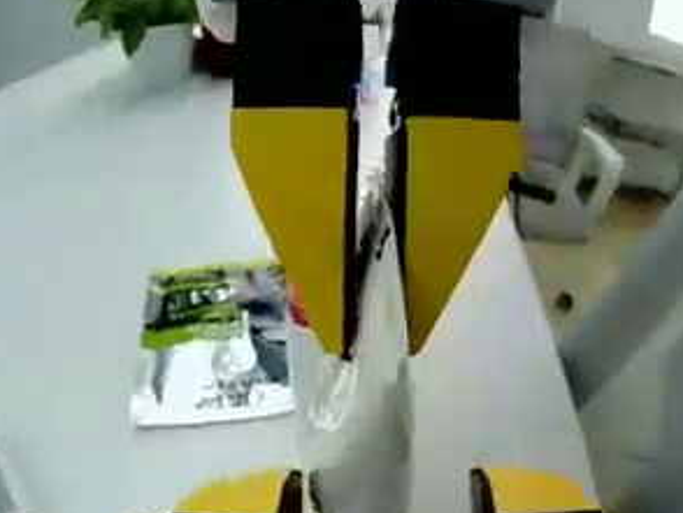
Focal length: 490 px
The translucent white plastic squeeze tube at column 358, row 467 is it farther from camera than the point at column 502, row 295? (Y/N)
N.
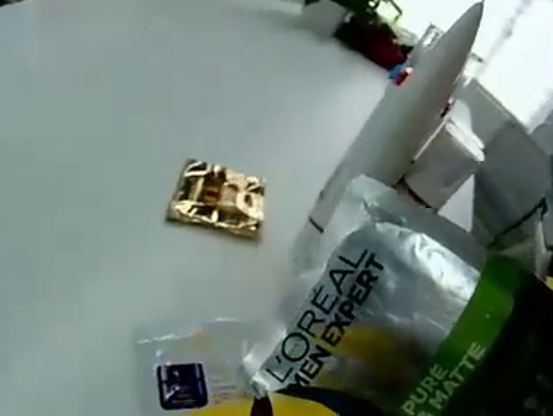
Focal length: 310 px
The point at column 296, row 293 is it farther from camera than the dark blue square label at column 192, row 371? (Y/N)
Y.
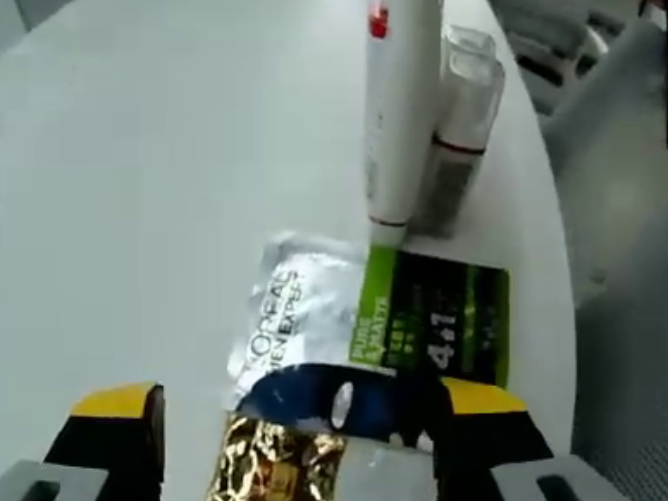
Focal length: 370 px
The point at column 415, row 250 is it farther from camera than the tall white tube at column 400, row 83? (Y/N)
Y.
